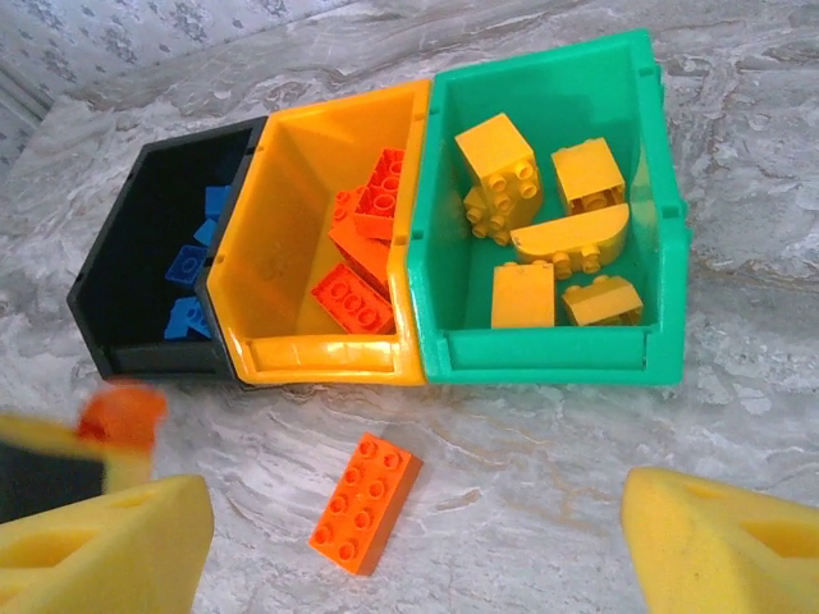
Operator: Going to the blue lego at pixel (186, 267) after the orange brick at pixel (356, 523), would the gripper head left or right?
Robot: left
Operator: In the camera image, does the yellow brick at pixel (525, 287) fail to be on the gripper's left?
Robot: yes
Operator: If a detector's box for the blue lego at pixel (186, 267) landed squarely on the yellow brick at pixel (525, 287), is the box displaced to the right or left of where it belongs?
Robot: right
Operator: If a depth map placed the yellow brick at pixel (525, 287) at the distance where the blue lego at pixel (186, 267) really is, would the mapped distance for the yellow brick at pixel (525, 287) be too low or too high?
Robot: too high
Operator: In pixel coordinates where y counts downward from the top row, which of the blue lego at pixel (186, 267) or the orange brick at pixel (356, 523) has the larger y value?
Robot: the orange brick
